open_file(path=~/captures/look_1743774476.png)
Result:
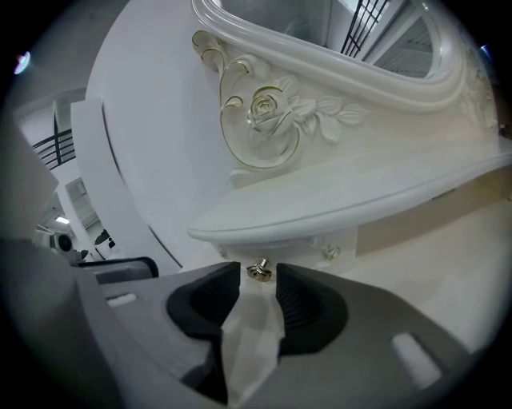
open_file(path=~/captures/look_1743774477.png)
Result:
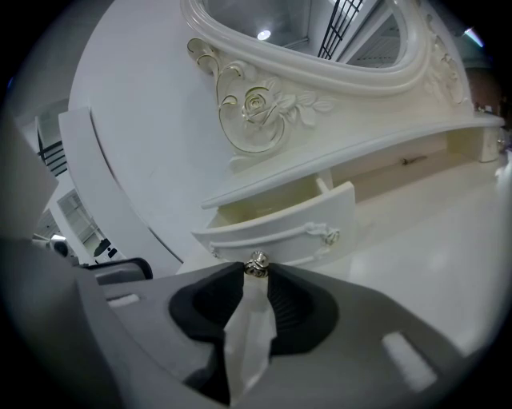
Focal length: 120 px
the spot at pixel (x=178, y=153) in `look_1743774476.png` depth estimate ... 285 mm.
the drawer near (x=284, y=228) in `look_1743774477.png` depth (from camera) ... 98 mm.
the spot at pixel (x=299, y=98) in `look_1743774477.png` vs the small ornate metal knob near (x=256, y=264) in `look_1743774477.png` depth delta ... 55 mm.
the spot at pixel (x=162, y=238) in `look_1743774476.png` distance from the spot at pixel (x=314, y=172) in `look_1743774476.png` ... 871 mm.
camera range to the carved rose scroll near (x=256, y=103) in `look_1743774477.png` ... 164 mm.
